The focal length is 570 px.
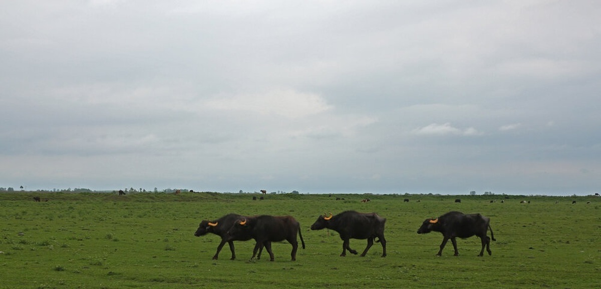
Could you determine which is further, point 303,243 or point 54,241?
point 54,241

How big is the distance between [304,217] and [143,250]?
25305mm

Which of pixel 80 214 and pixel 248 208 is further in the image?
pixel 248 208

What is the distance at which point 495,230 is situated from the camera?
3569 centimetres

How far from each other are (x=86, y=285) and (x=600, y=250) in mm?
20775

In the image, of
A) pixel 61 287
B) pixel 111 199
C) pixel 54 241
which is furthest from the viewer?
pixel 111 199

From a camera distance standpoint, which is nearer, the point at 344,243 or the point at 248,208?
the point at 344,243

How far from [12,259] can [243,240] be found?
7.98m

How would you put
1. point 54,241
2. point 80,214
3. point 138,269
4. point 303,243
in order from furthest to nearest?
point 80,214 > point 54,241 > point 303,243 > point 138,269

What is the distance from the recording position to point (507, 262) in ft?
66.5

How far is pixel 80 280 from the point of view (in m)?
15.7

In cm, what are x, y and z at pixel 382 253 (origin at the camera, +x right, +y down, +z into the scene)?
(328, 433, 2292)

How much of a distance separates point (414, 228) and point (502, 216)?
17717 millimetres

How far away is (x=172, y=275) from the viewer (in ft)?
54.7

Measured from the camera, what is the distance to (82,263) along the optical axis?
19.1m

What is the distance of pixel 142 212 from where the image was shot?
167 ft

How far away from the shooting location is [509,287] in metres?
15.1

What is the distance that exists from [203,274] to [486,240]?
11.5 m

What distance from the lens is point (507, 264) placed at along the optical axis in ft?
64.0

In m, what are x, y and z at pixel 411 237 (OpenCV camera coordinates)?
(6.05, 5.03, 31.23)

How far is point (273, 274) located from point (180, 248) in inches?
346

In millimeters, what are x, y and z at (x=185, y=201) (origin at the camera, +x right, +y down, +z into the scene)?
(-15931, 7844, 79688)

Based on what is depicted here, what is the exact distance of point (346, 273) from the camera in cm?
1725
